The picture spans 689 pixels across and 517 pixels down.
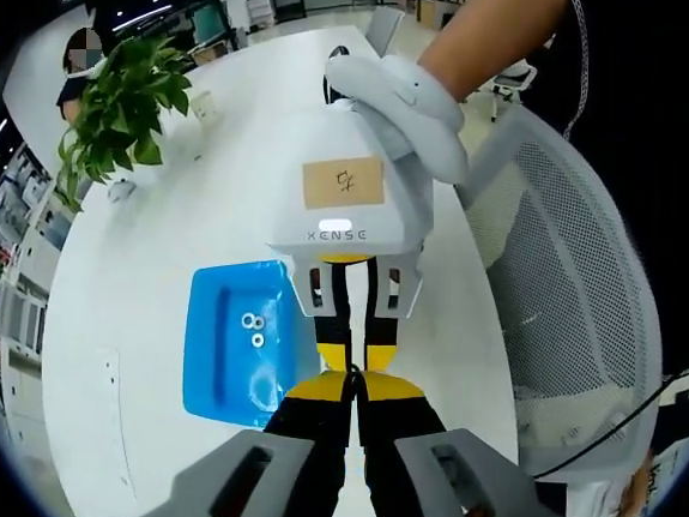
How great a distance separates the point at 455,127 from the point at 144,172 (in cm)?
75.5

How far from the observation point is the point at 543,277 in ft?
0.799

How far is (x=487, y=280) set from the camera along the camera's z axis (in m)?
0.274

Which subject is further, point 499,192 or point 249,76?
point 249,76

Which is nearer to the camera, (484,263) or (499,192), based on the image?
(499,192)

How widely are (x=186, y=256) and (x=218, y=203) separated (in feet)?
0.345

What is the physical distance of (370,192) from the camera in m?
0.074

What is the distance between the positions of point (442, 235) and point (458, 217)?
0.040 meters

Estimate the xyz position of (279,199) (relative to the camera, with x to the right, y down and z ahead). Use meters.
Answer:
(-0.021, -0.019, 0.079)

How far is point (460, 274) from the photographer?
28.2cm

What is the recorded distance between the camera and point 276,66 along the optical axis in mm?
697

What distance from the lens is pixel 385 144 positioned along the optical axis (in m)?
0.074

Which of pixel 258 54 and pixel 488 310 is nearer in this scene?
pixel 488 310

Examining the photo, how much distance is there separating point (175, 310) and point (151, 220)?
23.4cm

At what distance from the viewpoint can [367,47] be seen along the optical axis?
2.328ft

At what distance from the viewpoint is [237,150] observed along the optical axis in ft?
1.481

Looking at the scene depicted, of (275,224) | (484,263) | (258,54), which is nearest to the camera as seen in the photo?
(275,224)

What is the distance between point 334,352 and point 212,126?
64.2cm

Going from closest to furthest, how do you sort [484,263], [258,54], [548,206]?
[548,206] → [484,263] → [258,54]

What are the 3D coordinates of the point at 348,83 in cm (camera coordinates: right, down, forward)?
(0.1, -5.5, 6.6)

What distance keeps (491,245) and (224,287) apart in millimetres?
382

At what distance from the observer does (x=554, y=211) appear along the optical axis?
21.8 cm

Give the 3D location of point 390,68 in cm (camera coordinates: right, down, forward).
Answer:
(1.3, -5.7, 5.9)
